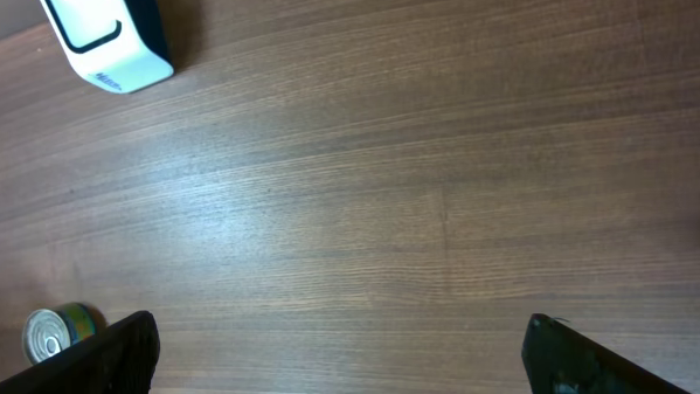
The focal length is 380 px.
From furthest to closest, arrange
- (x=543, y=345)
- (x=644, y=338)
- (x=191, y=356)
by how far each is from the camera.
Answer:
(x=191, y=356) > (x=644, y=338) > (x=543, y=345)

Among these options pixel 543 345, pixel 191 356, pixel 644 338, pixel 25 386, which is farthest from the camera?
pixel 191 356

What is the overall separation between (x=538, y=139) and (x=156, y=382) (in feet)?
1.547

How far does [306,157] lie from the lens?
0.376 metres

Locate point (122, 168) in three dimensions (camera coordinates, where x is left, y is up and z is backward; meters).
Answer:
(0.268, 0.033, -0.436)

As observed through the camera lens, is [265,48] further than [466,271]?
Yes

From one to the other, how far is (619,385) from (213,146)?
15.74 inches

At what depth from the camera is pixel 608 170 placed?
1.015 ft

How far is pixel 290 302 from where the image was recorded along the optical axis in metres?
0.382

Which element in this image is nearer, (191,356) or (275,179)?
(275,179)

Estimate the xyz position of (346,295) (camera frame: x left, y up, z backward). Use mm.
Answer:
(3, -94, -366)

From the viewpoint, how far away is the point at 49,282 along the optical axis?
46.7cm

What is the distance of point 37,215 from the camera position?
47.2 cm

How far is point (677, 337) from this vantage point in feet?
0.978

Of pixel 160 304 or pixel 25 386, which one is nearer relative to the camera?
pixel 25 386

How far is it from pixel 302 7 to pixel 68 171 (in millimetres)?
351

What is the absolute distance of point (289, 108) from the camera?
1.251 ft

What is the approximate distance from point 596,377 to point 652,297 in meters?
0.305

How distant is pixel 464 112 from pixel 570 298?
180 millimetres

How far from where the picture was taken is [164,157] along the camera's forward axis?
1.379 feet

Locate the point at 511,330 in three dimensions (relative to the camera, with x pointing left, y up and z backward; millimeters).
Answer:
(-138, -114, -329)

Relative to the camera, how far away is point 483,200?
0.334 m

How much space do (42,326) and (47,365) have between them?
49.0cm
